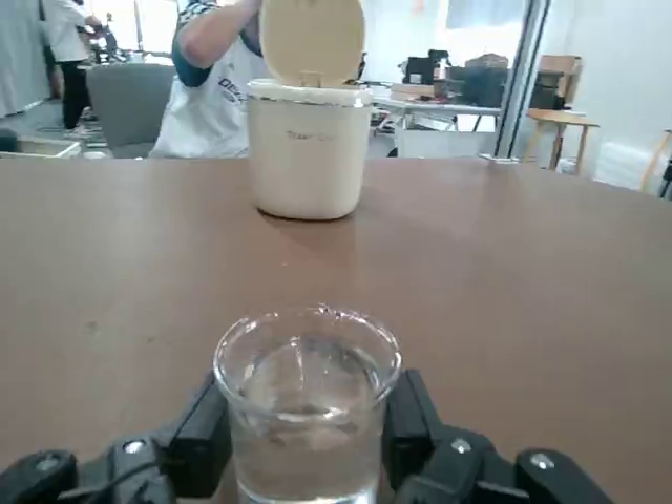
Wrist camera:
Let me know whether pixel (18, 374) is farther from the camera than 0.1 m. yes
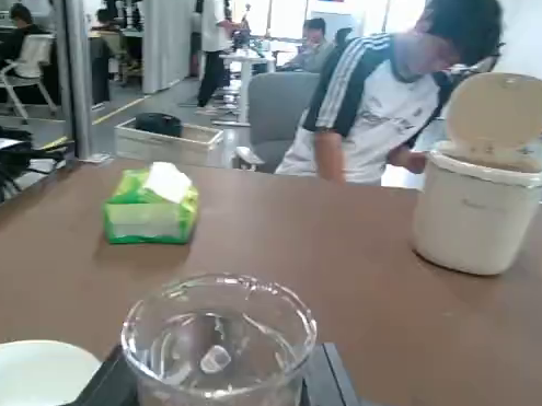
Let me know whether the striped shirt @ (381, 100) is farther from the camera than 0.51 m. yes
